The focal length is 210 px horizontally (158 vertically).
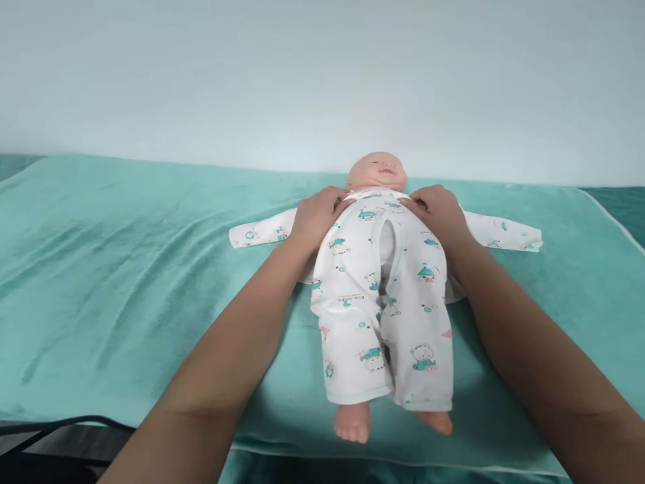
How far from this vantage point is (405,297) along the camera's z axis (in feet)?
0.753

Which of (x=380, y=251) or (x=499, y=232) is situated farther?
(x=499, y=232)

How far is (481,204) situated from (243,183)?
0.531 metres

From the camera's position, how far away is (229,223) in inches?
16.95

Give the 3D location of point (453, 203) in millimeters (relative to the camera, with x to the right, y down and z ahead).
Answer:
(192, -74, 298)

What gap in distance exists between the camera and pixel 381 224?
0.877ft

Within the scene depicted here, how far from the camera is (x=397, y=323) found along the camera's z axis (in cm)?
21.7

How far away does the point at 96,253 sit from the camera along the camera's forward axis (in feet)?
1.350

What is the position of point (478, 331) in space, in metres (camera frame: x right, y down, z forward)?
(0.203, 0.155, 0.258)

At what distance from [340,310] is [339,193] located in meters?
0.217

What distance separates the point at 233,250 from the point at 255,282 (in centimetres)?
14.4

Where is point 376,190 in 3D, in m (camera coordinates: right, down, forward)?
(0.085, -0.106, 0.328)

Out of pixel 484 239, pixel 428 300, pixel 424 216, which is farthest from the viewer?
pixel 484 239

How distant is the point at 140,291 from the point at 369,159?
467 millimetres

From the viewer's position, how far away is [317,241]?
29.3cm

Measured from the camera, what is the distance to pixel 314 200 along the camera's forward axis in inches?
12.55

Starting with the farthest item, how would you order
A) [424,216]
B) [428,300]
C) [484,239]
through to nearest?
1. [484,239]
2. [424,216]
3. [428,300]

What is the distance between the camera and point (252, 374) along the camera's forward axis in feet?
0.776

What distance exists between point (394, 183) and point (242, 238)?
284 millimetres

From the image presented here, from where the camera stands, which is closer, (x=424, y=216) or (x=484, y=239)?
(x=424, y=216)

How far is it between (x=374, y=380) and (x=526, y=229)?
1.339 ft

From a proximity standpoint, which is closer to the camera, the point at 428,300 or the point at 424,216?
the point at 428,300

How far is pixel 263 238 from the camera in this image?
1.230ft
